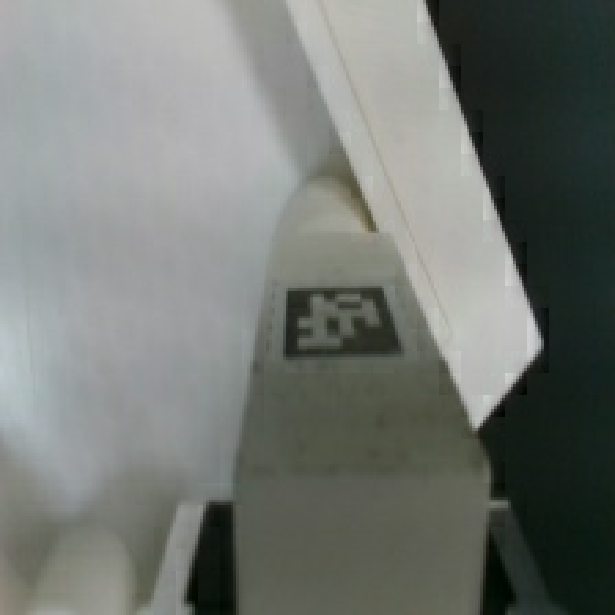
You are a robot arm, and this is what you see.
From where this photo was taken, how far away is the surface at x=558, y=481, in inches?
6.9 in.

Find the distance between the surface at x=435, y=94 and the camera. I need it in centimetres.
11.5 cm.

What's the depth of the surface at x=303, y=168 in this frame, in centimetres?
14.3 cm.

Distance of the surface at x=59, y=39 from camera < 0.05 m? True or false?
False.

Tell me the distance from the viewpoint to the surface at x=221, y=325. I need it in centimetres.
15.3 cm.

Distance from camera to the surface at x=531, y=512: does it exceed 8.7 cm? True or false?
True.

